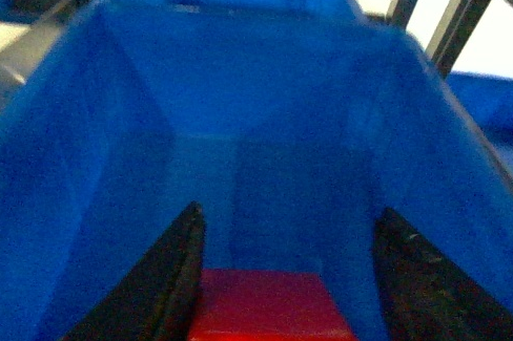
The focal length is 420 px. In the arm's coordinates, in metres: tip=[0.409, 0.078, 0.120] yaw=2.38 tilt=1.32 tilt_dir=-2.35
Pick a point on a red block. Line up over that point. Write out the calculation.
Red block: pixel (272, 325)
Spot straight below the gripper: below the image
Error right in the image ≈ -0.005 m
Error up in the image ≈ -0.027 m, ignoring height (the point only appears above the landing spot because of the viewpoint)
Image right, in the arm's axes = (cos(yaw), sin(yaw)) = (cos(2.38), sin(2.38)) = (-0.724, 0.690)
Image up, in the arm's axes = (-sin(yaw), cos(yaw)) = (-0.690, -0.724)
Move = error right × image right + error up × image up = -0.005 × (-0.724, 0.690) + (-0.027) × (-0.690, -0.724) = (0.022, 0.016) m
Goal = tip + move = (0.409, 0.078) + (0.022, 0.016) = (0.431, 0.094) m
Distance to move = √(0.022² + 0.016²) = 0.027 m
Lined up already (within 0.02 m)? 0.027 ≥ 0.02, so no
